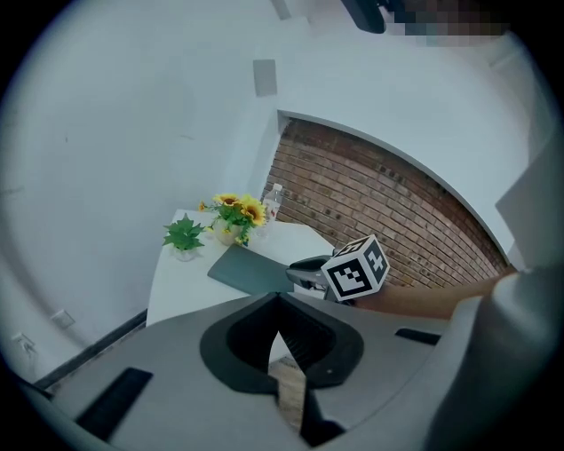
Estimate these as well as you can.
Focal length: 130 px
Input: Depth-wise, the surface at column 194, row 255 or the surface at column 344, row 129: which comes first?
Output: surface at column 194, row 255
Input: From the viewpoint of this shot, is the notebook at column 249, row 269 under 30 centimeters away?
Output: no
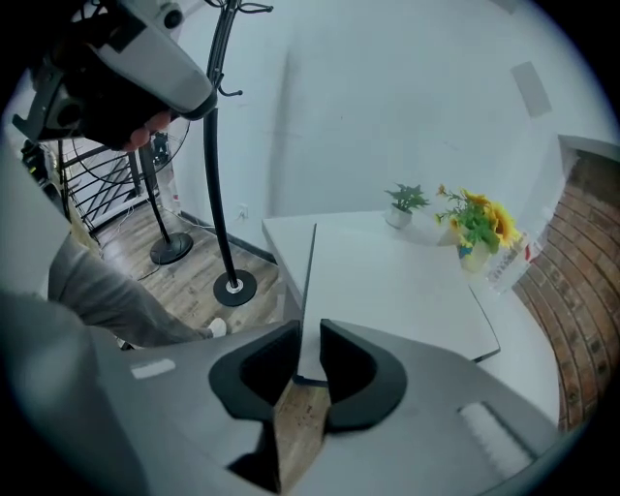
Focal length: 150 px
Input: Depth-wise, the surface at column 380, row 279 or the small potted plant at column 406, row 201: which comes first?
Output: surface at column 380, row 279
Input: From the viewpoint of this shot, is the surface at column 405, row 166 under 31 centimeters away?
Output: no
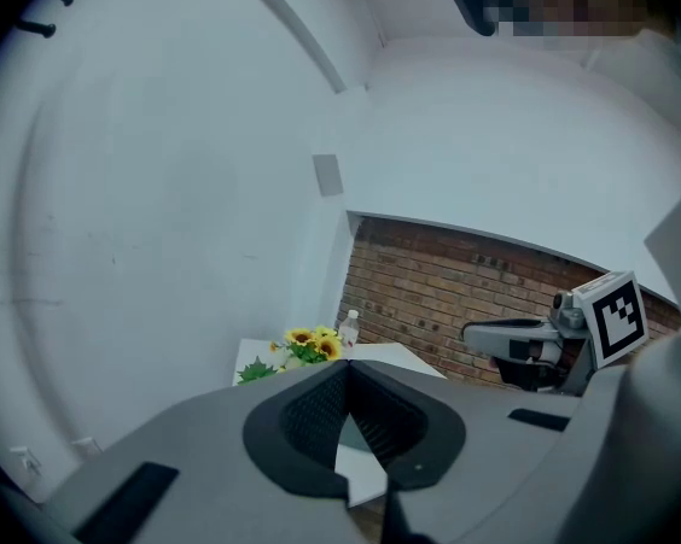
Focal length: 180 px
Input: Depth-wise, the surface at column 435, row 214 or the sunflowers at column 309, row 343: which comes first?
Output: sunflowers at column 309, row 343
Input: From the viewpoint of this shot, is the surface at column 412, row 329 under 200 centimeters away?
Output: yes
